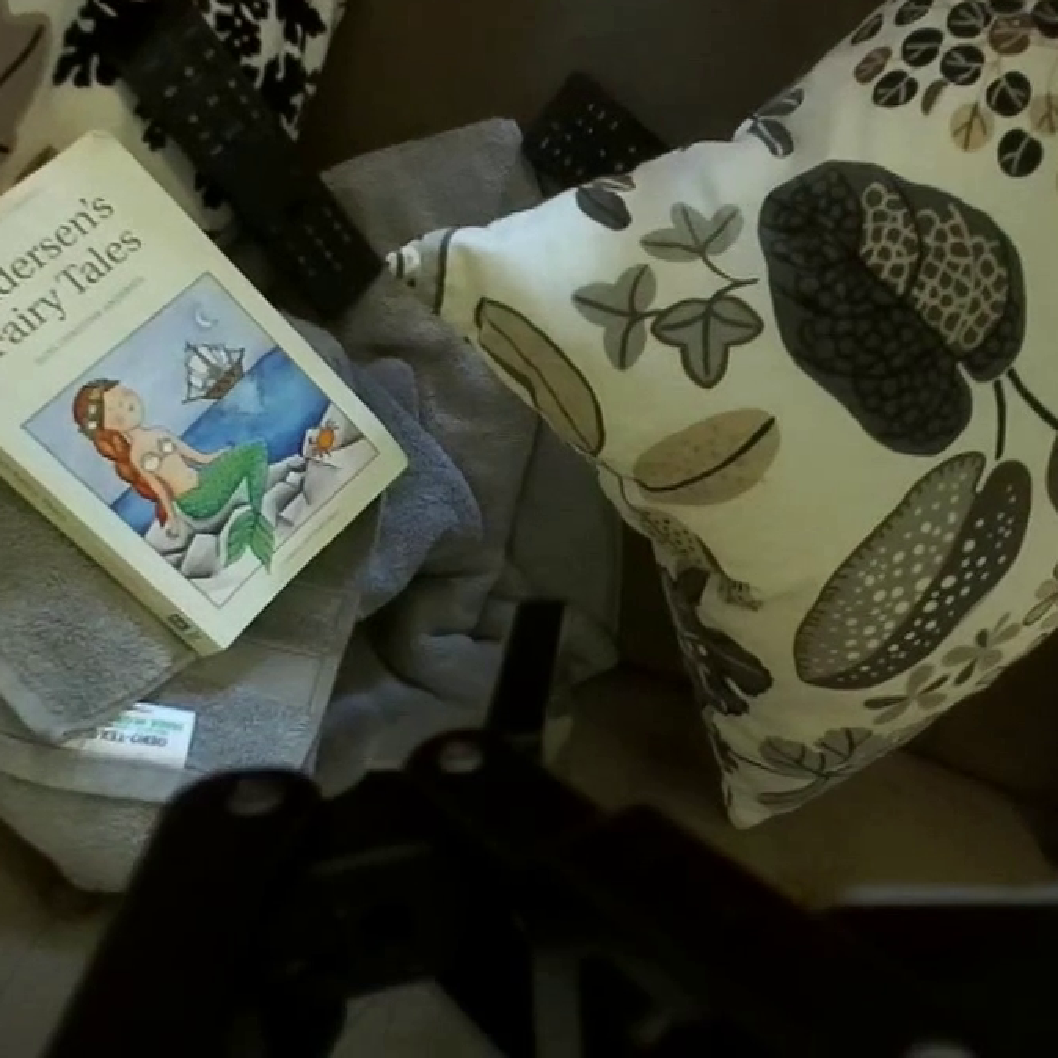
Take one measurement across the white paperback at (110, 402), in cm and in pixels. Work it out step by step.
Real size: about 13.0 cm
Edge pixels: (21, 491), (240, 273)
Size in pixels = sqrt((240 - 21)^2 + (491 - 273)^2) = 309 px
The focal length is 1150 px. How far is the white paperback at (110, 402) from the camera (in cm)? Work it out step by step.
Distance from the camera = focal length * real size / size in pixels = 1150 * 13.0 / 309 = 48.4 cm
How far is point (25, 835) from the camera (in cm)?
49.3
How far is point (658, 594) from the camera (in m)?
0.760
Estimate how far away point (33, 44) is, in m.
0.467
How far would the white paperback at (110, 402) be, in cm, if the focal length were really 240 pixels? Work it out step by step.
Distance from the camera = focal length * real size / size in pixels = 240 * 13.0 / 309 = 10.1 cm
